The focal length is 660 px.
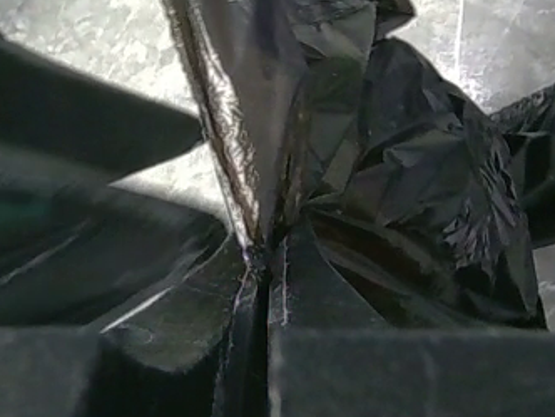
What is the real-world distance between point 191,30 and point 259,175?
0.092 feet

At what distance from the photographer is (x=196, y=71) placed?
0.12 metres

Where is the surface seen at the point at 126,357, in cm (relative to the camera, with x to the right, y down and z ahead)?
(-0.9, 0.9, 4.3)

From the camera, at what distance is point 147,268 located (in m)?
0.17

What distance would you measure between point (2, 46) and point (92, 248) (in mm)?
103

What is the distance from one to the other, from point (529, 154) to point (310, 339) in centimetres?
30.5

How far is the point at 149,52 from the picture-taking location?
0.49 m

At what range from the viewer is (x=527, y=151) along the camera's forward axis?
1.029ft

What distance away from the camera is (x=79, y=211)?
0.528ft

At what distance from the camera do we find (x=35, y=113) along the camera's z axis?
0.778ft

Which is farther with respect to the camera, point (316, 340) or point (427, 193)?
point (427, 193)

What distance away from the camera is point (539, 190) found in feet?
1.02

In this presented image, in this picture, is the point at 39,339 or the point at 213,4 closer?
the point at 39,339

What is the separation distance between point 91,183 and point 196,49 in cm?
5.9

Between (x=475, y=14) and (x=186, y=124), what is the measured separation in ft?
0.57

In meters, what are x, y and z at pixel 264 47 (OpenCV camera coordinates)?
(-0.002, -0.030, 0.119)

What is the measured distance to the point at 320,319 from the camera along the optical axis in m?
0.08

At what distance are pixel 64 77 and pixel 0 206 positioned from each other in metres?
0.09

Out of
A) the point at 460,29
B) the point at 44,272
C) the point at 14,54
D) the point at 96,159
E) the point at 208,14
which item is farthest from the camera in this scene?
the point at 460,29

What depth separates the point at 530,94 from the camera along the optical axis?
31.6 cm

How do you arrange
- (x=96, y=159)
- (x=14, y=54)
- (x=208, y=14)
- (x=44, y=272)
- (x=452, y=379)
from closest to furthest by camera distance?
(x=452, y=379) → (x=208, y=14) → (x=44, y=272) → (x=14, y=54) → (x=96, y=159)

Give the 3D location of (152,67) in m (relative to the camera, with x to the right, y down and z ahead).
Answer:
(-0.094, -0.106, 0.491)

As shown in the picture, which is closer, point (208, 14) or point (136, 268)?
point (208, 14)
